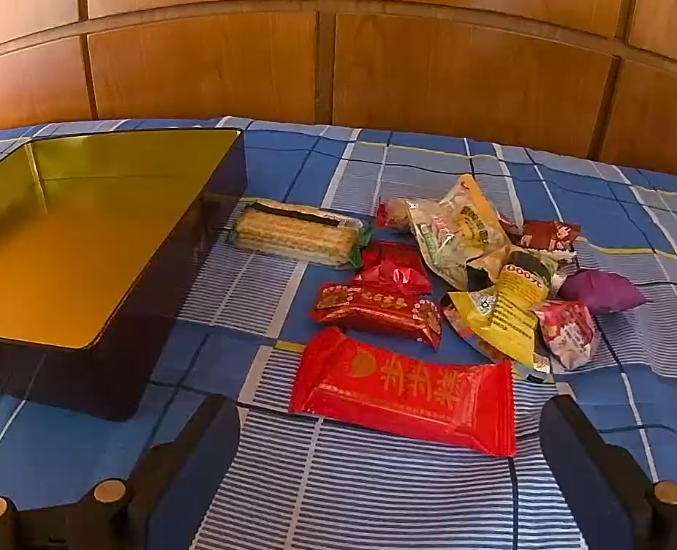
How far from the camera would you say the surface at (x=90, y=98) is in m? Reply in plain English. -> I'd say 0.607 metres.
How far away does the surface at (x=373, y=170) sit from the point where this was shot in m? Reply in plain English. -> 0.446 metres, roughly.
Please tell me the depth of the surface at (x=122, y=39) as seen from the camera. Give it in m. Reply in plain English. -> Estimated at 0.544 metres.
